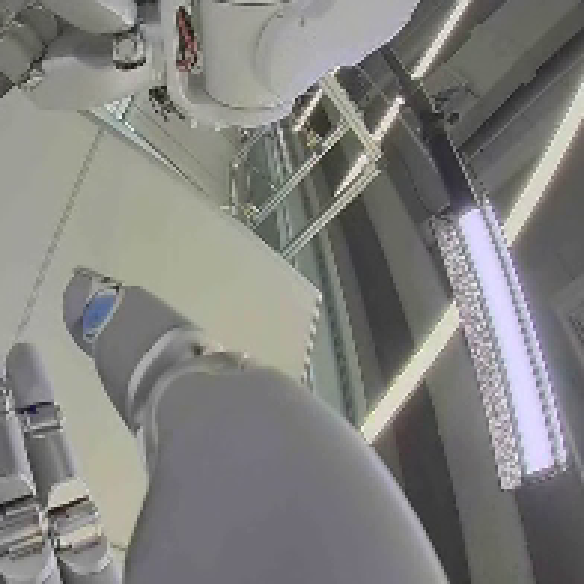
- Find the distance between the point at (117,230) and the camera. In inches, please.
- Looks like 48 inches.
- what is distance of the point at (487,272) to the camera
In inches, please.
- Approximately 27 inches.
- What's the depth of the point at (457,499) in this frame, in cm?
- It's roughly 235 centimeters from the lens.
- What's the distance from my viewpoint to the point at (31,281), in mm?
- About 1025 millimeters from the camera.
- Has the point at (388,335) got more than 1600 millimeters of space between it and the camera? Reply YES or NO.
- YES.
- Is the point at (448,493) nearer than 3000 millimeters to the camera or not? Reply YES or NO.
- YES.
